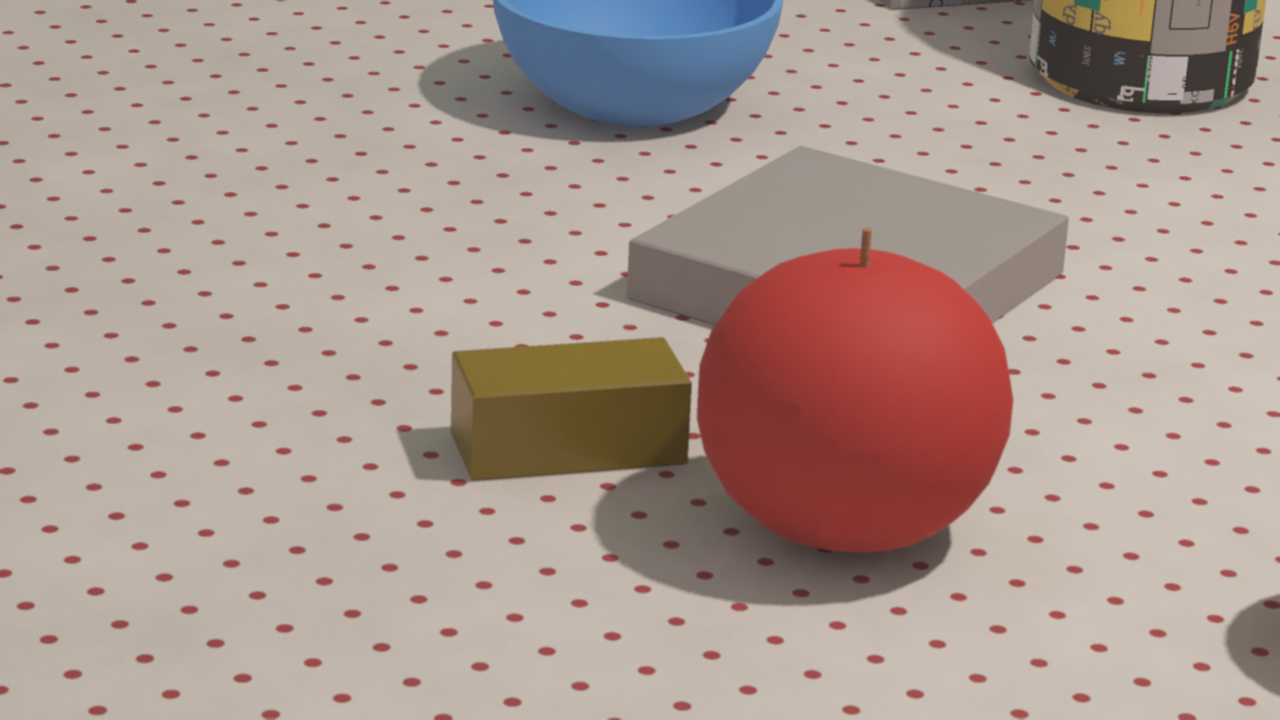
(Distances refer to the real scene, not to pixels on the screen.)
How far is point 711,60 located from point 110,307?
9.48 inches

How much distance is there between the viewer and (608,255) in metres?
0.996

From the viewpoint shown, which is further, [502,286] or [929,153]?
[929,153]

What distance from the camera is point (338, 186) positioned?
40.97 inches

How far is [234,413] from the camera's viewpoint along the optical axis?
0.882 metres

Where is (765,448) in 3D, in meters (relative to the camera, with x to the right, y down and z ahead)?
(0.032, 0.022, 0.786)

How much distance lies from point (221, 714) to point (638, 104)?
1.303 feet

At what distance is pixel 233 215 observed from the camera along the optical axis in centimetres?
101.4

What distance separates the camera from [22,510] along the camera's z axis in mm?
824

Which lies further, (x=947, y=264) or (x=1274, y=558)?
(x=947, y=264)

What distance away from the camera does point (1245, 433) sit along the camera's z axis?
0.897 meters

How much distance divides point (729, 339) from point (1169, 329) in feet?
0.705

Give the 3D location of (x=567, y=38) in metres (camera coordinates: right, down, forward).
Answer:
(-0.025, -0.110, 1.065)

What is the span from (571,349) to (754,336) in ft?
0.296

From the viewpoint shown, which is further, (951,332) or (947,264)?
(947,264)

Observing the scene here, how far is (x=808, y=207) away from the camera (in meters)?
0.986

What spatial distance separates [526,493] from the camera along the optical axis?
844mm
